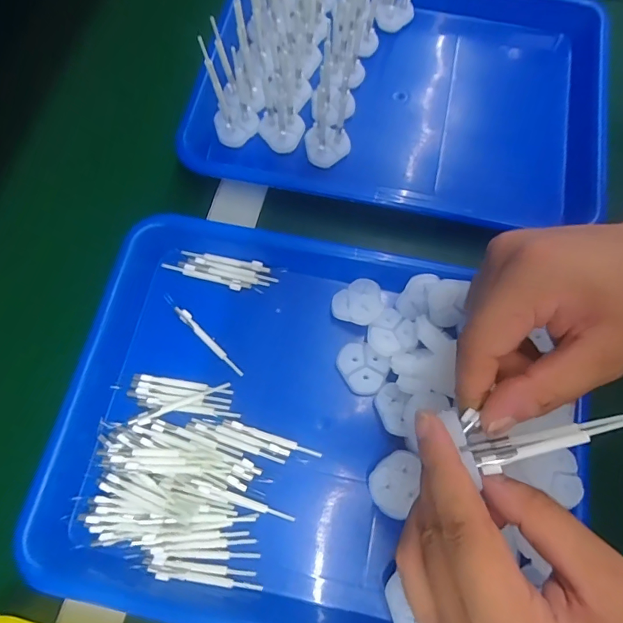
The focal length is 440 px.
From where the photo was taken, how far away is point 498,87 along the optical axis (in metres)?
0.400

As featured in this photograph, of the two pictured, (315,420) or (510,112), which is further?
(510,112)

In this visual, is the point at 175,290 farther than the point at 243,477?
Yes

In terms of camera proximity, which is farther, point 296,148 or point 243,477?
point 296,148

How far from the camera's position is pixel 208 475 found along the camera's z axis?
284 millimetres

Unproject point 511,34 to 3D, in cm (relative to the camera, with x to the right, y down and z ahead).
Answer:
(18.7, -25.9, 41.0)

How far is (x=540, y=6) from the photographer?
15.91 inches

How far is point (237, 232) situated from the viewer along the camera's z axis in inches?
12.78

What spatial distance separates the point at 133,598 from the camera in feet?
0.828

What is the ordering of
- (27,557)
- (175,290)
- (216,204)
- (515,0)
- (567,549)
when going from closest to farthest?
1. (567,549)
2. (27,557)
3. (175,290)
4. (216,204)
5. (515,0)

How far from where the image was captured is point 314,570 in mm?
277

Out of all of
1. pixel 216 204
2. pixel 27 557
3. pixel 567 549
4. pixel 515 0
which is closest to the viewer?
pixel 567 549

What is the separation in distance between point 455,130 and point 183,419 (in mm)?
319

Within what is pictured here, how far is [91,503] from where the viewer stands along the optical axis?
279 millimetres

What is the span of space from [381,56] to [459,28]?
8.4 centimetres

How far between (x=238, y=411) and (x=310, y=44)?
1.027ft

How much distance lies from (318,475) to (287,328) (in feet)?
0.343

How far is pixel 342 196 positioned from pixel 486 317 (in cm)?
17.1

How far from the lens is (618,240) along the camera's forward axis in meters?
0.209

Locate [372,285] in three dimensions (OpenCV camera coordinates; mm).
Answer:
(45, -19, 319)

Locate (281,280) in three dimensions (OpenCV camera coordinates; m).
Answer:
(-0.023, -0.023, 0.333)

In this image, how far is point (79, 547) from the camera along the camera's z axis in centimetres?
27.0

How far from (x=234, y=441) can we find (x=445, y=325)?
6.57 inches
